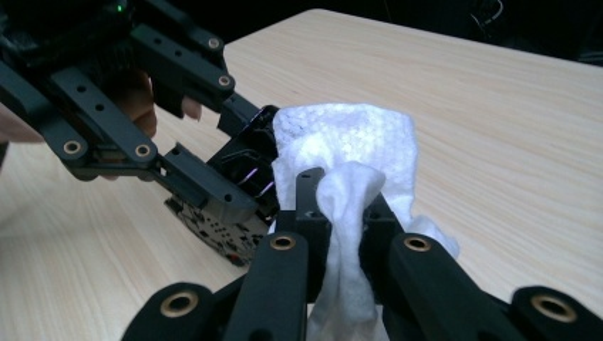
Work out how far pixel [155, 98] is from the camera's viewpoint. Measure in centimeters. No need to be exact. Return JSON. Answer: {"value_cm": 17}
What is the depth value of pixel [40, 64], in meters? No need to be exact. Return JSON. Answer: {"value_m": 0.11}
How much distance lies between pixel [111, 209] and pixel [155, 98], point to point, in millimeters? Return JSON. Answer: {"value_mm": 168}
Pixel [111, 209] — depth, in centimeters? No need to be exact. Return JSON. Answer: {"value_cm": 29}
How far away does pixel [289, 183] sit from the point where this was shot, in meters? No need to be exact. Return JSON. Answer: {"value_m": 0.10}
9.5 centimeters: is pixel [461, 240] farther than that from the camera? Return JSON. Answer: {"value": true}
